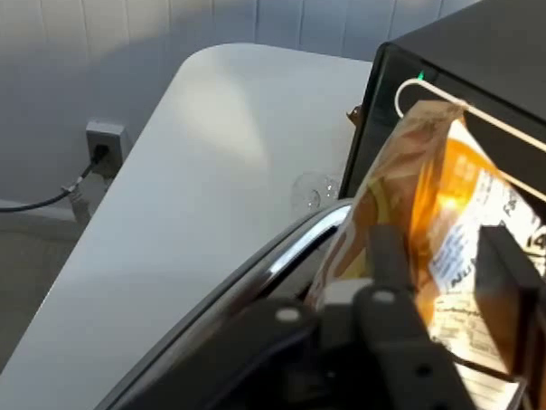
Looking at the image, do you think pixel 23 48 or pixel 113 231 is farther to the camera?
pixel 23 48

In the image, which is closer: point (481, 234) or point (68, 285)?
point (481, 234)

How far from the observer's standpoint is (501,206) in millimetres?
190

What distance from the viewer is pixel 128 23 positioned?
1.22 metres

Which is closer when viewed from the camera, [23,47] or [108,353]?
[108,353]

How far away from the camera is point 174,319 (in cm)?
48.3

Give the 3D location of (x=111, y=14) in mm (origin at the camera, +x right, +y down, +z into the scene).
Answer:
(-289, -343, 1214)

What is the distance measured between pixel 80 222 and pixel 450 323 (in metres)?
1.33

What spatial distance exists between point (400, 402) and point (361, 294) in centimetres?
4.0

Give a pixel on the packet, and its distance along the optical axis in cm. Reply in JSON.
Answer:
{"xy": [438, 197], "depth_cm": 18.3}

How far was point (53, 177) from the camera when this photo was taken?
1493 mm

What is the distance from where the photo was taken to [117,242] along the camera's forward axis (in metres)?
0.54

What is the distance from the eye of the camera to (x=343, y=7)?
113.9 centimetres

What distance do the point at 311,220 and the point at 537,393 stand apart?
185 millimetres

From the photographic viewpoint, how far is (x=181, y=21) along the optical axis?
1.20 m

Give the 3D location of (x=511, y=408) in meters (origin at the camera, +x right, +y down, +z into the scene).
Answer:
(0.066, 0.057, 0.181)

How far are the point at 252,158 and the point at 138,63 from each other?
72.0cm

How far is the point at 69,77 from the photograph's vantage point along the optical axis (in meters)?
1.32
